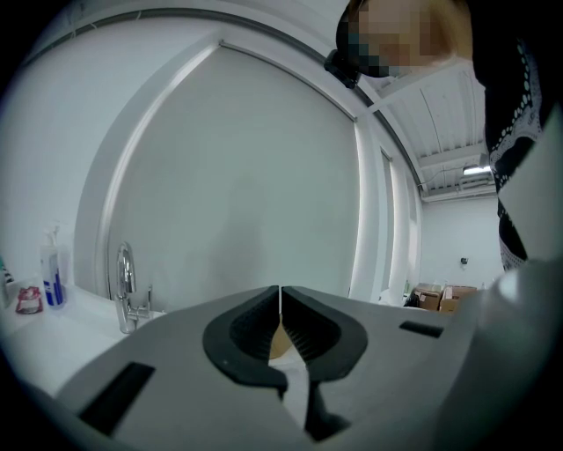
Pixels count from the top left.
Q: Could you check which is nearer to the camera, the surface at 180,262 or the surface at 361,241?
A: surface at 180,262
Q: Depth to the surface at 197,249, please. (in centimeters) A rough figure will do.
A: 52
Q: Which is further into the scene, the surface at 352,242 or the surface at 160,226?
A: surface at 352,242
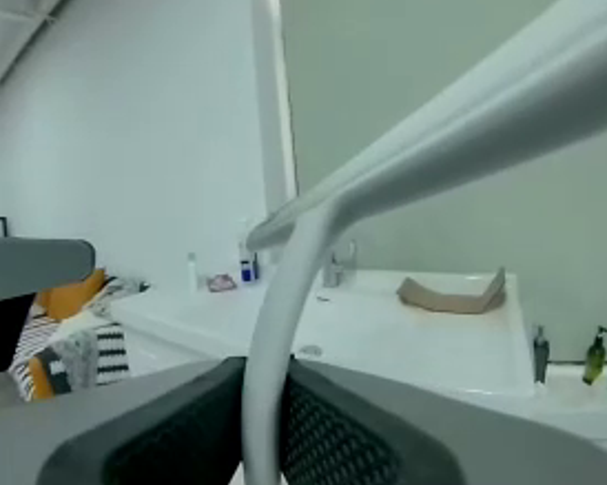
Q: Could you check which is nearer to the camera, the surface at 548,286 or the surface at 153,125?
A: surface at 548,286
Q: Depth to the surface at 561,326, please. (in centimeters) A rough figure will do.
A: 96
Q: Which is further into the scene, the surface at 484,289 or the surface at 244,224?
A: surface at 244,224
